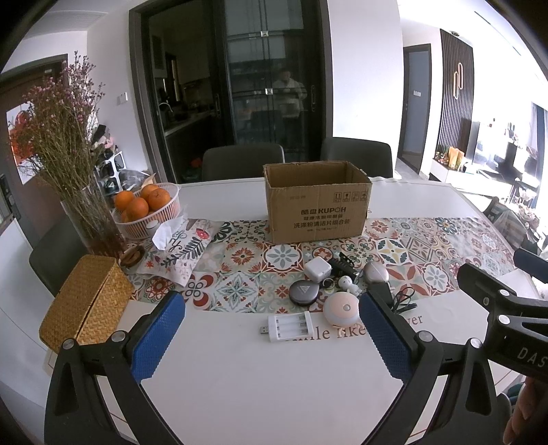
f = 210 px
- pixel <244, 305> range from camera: 38.5 centimetres
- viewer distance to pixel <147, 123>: 139.4 centimetres
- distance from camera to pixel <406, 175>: 257.3 centimetres
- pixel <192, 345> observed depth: 31.8 centimetres
